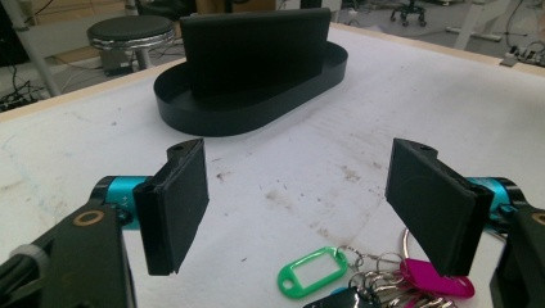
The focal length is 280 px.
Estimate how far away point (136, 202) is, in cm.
7.0
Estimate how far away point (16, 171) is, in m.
0.25
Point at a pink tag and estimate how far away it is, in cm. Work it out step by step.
Location: (419, 272)
Opposite edges: (399, 267), (474, 292)
Span in the image = sqrt((474 - 399)^2 + (292 - 267)^2) = 79 px
Physical span ≈ 4.6 cm
Distance = focal length * physical span / span in the image = 280 * 4.6 / 79 = 16.3 cm
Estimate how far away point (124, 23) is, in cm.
107.6
